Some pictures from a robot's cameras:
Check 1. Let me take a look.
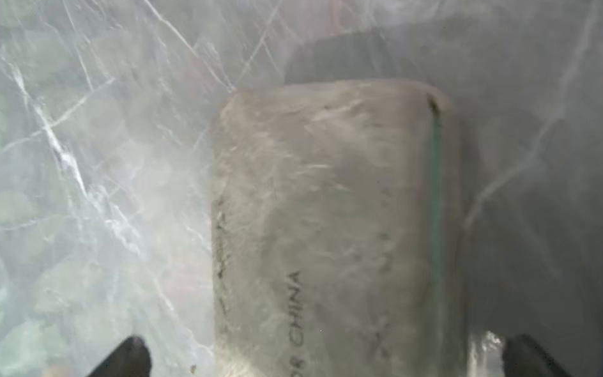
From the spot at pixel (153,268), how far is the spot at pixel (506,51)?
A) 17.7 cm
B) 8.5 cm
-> A)
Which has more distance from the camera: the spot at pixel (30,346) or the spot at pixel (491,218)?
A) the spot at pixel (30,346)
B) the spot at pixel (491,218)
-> A)
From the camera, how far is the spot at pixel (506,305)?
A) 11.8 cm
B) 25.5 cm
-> A)
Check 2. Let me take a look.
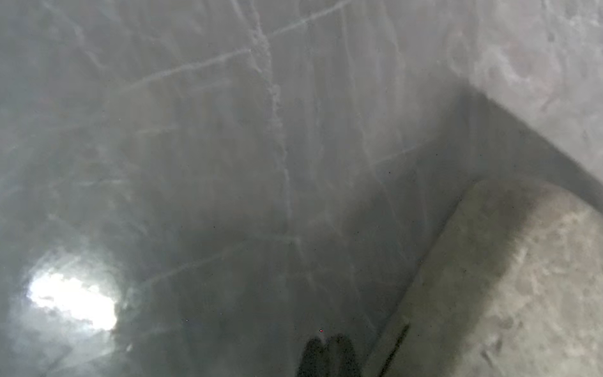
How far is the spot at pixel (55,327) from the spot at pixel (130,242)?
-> 2.4 cm.
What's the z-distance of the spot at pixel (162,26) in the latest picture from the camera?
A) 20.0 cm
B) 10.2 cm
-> B)
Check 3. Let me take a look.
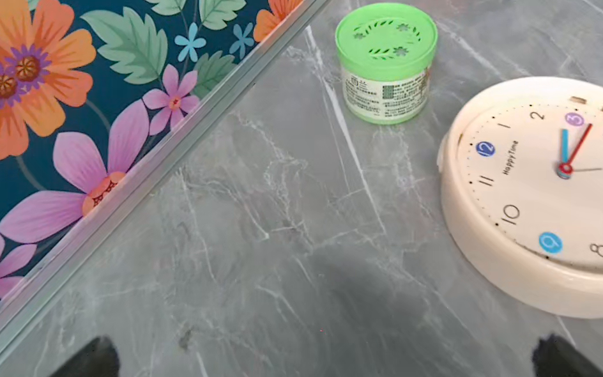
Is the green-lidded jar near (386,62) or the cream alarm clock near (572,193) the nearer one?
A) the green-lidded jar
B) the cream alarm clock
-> B)
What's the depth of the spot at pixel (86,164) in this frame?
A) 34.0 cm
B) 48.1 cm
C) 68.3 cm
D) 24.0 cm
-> A)
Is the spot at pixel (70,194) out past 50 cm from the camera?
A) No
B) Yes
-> A)
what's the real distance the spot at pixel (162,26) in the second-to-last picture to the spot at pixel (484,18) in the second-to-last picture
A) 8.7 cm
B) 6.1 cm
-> A)
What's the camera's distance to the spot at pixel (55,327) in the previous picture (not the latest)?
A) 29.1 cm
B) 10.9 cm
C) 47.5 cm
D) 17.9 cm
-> B)
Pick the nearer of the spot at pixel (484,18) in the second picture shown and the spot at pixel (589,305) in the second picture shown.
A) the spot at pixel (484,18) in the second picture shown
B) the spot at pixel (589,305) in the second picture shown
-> B)
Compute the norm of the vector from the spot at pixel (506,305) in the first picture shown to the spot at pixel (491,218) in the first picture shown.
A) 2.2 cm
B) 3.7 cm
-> A)
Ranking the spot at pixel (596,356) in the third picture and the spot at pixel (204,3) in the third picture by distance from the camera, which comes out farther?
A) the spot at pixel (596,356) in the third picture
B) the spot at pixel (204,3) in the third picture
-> B)
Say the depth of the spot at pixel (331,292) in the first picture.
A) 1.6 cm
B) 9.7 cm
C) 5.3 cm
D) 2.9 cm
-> B)
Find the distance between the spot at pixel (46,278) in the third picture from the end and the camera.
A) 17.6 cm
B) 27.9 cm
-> B)
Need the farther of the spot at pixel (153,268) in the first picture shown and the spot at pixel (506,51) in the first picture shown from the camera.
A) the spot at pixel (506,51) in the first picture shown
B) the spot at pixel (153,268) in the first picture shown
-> B)
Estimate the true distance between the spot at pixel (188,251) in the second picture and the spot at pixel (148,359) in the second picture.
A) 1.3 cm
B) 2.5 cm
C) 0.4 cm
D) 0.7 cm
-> B)
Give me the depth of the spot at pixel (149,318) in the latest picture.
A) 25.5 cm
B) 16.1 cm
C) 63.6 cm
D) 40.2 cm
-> A)
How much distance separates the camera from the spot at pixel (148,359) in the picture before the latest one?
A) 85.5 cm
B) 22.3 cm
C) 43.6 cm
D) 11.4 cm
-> D)
